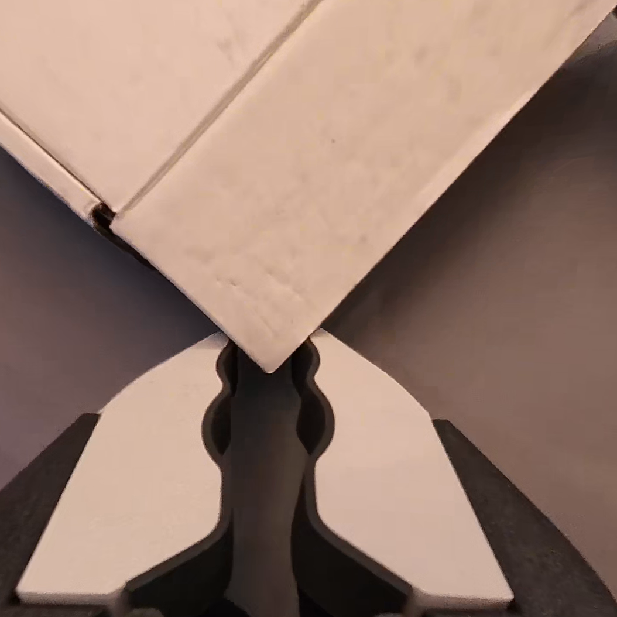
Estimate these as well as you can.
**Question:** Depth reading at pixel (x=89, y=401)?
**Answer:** 5.8 in.

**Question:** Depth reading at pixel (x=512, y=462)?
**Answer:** 5.4 in.

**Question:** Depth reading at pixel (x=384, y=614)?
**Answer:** 2.4 in.

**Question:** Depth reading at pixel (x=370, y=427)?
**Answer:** 3.6 in.

